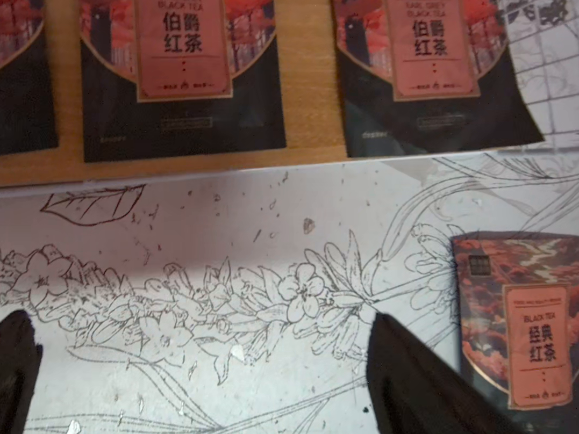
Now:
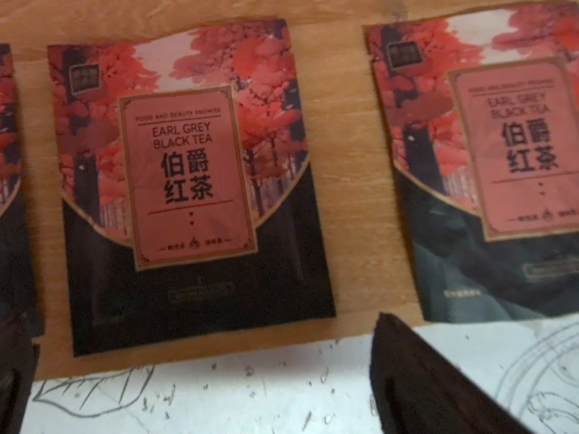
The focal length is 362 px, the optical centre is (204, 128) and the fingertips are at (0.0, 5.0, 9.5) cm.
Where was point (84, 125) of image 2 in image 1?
out of view
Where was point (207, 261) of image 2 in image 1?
[194, 100]
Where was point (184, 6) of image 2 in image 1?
out of view
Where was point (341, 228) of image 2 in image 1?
[295, 88]
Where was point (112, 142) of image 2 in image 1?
out of view
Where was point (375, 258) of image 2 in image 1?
[317, 111]
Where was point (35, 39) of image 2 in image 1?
out of view
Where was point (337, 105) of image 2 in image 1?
out of view
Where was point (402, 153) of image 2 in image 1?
[343, 36]
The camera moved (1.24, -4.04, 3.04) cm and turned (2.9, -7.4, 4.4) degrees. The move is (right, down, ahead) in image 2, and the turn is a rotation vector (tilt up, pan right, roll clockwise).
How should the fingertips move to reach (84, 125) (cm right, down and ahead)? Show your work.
In image 1: out of view, so can't triangulate
Estimated depth ≈ 11.1 cm
Right of the camera = (x - centre x) × depth / focal length = (84 - 204) × 11.1 / 362 = -3.7 cm
Down from the camera = (y - centre y) × depth / focal length = (125 - 128) × 11.1 / 362 = -0.1 cm
Offset = (right, down, depth) - fingertips = (-3.7, -0.1, 11.1) - (0.0, 5.0, 9.5) = (-3.7, -5.1, 1.6) cm
Between the fingers? no
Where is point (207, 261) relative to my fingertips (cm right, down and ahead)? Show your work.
In image 1: (194, 100)
Lens distortion: small, but non-square pixels can throw off triangulation
Estimated depth ≈ 10.7 cm
Right of the camera ≈ 0.1 cm
Down from the camera ≈ 3.7 cm
Offset = (right, down, depth) - fingertips = (0.1, 3.7, 10.7) - (0.0, 5.0, 9.5) = (0.1, -1.3, 1.2) cm
Between the fingers? no
